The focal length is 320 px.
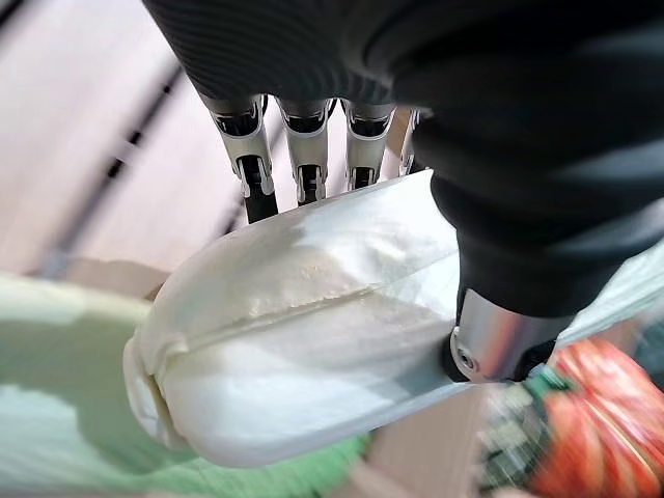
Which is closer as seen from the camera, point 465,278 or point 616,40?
point 616,40

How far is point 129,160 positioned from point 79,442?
13.9 centimetres

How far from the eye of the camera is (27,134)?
0.15 meters

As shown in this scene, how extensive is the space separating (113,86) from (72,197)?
0.206 ft

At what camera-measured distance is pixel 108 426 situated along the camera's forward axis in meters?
0.13

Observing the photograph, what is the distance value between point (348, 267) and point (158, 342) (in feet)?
0.19

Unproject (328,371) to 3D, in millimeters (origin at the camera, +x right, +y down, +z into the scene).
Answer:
(-3, 28, 87)

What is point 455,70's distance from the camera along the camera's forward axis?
4.3 cm

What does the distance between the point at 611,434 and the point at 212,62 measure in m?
0.58

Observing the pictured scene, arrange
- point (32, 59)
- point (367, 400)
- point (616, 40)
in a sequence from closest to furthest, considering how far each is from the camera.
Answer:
point (616, 40) < point (367, 400) < point (32, 59)

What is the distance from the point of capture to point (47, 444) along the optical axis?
0.394 ft

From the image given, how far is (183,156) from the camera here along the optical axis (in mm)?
197

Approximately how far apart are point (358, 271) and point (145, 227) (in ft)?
0.48

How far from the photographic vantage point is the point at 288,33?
0.201ft

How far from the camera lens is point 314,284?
100 millimetres

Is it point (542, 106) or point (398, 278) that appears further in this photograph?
point (398, 278)

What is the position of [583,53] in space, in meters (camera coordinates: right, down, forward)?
(0.026, -0.023, 0.035)

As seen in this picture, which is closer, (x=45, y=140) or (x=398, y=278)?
(x=398, y=278)

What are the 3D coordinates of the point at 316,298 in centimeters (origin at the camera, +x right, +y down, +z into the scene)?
(-0.7, 0.9, 9.8)

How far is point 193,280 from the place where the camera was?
0.10 meters

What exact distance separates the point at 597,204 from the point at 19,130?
22.0 cm

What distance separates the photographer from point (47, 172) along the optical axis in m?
0.16

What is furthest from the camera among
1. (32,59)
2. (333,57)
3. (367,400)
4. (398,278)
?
(32,59)
